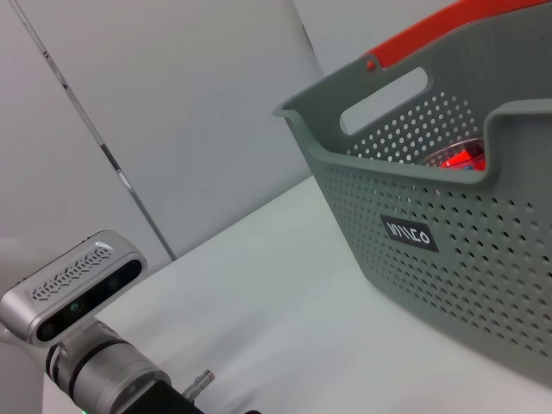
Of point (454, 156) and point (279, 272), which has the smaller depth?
point (454, 156)
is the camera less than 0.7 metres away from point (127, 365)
yes
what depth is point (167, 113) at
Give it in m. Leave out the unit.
0.83
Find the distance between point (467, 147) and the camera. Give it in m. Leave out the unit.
0.51
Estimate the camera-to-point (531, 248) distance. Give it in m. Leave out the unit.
0.26
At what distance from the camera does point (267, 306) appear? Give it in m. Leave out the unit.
0.58
